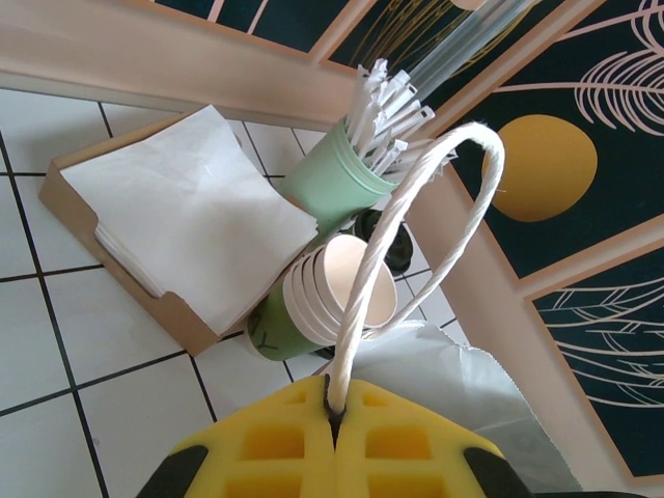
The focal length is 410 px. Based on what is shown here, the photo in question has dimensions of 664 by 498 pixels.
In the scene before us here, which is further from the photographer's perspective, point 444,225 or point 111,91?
point 444,225

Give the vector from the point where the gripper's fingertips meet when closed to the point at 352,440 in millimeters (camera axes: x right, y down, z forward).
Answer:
(2, -3, -27)

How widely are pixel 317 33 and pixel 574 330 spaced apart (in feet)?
2.021

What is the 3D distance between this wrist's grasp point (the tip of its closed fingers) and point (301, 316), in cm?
25.6

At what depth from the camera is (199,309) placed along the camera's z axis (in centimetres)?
37.1

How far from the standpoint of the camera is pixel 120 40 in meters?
0.444

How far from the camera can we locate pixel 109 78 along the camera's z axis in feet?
1.558

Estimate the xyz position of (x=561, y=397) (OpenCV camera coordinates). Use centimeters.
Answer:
(39.8, 25.2, 69.9)

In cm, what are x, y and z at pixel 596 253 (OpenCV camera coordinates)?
(42.1, 0.4, 64.3)

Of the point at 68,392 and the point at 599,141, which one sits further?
the point at 599,141

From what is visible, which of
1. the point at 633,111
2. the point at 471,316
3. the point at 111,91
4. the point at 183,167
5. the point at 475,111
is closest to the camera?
the point at 183,167

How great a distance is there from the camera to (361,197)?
0.493m

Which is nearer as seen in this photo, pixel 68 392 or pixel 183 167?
pixel 68 392

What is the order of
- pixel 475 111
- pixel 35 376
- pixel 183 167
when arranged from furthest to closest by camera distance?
1. pixel 475 111
2. pixel 183 167
3. pixel 35 376

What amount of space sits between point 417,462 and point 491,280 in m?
0.750

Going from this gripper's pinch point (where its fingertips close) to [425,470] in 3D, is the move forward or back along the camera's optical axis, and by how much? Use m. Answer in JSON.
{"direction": "back", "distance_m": 0.034}

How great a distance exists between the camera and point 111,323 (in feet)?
1.178

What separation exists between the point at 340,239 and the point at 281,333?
10.6cm

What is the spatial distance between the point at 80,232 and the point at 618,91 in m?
0.726

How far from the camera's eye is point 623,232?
0.618 meters

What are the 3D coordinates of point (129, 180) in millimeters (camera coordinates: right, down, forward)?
(-190, -68, 386)

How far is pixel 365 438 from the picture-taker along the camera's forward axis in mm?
68

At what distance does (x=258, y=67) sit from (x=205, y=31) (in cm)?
10.3

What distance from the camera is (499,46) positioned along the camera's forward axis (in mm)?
697

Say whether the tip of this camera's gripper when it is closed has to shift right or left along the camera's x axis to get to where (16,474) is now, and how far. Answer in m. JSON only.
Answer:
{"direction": "left", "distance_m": 0.214}

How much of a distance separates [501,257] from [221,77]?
552 millimetres

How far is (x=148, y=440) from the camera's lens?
0.335 meters
